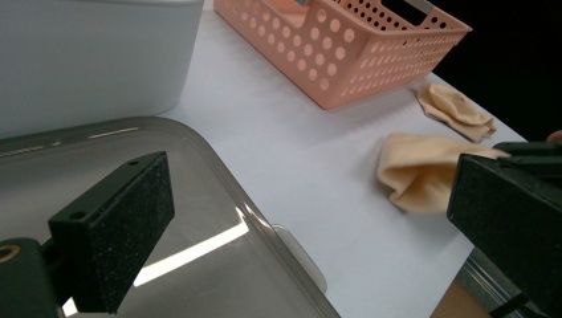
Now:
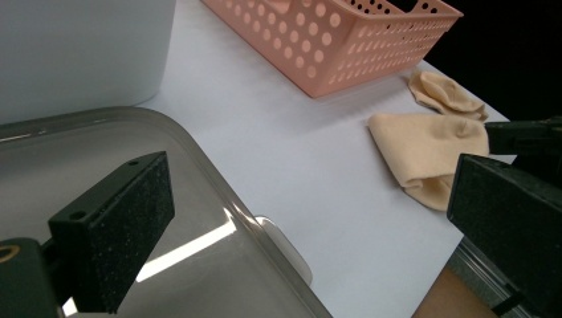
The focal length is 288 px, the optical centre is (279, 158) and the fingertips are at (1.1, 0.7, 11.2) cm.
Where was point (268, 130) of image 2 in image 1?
[282, 139]
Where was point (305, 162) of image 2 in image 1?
[317, 171]
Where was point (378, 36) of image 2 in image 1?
[390, 51]
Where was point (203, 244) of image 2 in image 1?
[215, 244]
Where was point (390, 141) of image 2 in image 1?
[400, 154]
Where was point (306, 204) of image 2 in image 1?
[318, 211]
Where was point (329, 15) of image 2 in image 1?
[343, 30]
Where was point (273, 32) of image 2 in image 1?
[287, 45]
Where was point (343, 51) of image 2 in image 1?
[356, 65]
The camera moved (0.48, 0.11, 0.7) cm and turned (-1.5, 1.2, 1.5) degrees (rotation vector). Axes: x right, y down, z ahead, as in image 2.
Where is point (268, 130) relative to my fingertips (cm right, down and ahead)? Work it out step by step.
Same point in image 1: (282, 139)
Lens distortion: small
Without the rotation = (282, 139) rotated by (1.5, -1.2, -1.5) degrees = (275, 131)
Shift in x = 275 − 268 = 7 px, too small to triangulate
Depth by eye ≈ 21.3 cm
Right of the camera = (x − centre x) × depth / focal length = (268 − 279) × 21.3 / 288 = -0.8 cm
Down from the camera = (y − centre y) × depth / focal length = (130 − 158) × 21.3 / 288 = -2.1 cm
From the fingertips = (right, down, depth) − fingertips = (-0.8, -2.1, 21.3) − (1.1, 0.7, 11.2) = (-1.9, -2.8, 10.1) cm
Would the fingertips close on that exact spot? no
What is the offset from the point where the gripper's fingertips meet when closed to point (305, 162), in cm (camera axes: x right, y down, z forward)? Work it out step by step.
Same point in image 1: (317, 171)
Lens distortion: small
Without the rotation = (317, 171) rotated by (1.5, -1.2, -1.5) degrees = (311, 163)
Shift in x = 311 − 305 = 6 px, too small to triangulate
Depth by eye ≈ 20.4 cm
Right of the camera = (x − centre x) × depth / focal length = (305 − 279) × 20.4 / 288 = 1.8 cm
Down from the camera = (y − centre y) × depth / focal length = (162 − 158) × 20.4 / 288 = 0.3 cm
From the fingertips = (right, down, depth) − fingertips = (1.8, 0.3, 20.4) − (1.1, 0.7, 11.2) = (0.7, -0.4, 9.2) cm
Would the fingertips close on that exact spot? no
